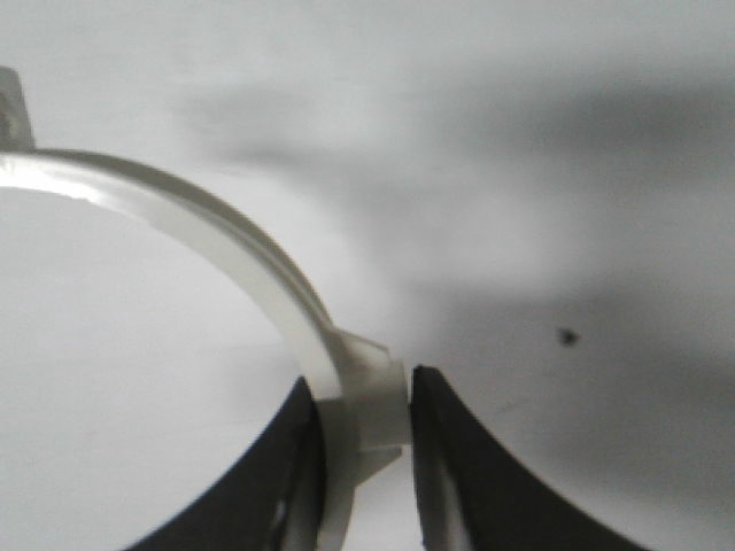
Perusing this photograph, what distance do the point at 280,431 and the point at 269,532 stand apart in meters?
0.03

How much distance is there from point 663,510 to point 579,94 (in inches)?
4.98

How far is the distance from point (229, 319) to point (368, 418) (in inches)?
3.46

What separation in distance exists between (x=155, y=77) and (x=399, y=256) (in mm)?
92

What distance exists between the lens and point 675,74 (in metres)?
0.15

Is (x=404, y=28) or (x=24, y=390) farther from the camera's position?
(x=24, y=390)

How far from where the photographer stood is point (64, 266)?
186mm

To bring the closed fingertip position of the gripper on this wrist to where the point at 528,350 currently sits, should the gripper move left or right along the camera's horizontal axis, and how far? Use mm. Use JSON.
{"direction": "right", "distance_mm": 47}

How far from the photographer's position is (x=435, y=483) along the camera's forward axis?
0.07m

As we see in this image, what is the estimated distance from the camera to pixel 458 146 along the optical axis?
164mm

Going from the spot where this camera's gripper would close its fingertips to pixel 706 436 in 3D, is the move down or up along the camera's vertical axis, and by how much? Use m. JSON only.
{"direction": "down", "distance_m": 0.019}

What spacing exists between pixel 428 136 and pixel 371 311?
5.6 centimetres

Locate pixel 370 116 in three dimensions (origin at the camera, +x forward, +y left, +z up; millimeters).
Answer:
(166, -2, 43)

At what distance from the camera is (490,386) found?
0.571ft

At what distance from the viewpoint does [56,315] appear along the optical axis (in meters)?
0.19

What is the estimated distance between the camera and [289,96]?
0.17 metres

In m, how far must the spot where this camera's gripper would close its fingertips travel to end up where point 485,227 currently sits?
0.07

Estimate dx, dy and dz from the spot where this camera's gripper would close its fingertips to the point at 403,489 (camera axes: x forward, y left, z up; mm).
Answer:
(67, -10, -41)

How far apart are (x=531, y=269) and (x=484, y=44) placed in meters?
0.07

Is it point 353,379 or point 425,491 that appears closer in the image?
point 425,491

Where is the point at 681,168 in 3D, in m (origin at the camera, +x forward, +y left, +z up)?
(0.157, -0.088, 0.026)

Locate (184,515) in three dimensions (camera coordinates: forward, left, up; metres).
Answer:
(0.068, 0.021, -0.030)

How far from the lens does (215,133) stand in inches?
6.81

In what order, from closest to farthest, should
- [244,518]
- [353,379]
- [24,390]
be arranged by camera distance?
[244,518]
[353,379]
[24,390]

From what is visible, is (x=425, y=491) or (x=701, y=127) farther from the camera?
(x=701, y=127)

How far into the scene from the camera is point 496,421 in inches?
6.91

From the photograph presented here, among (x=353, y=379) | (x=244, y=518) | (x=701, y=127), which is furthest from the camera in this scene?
(x=701, y=127)
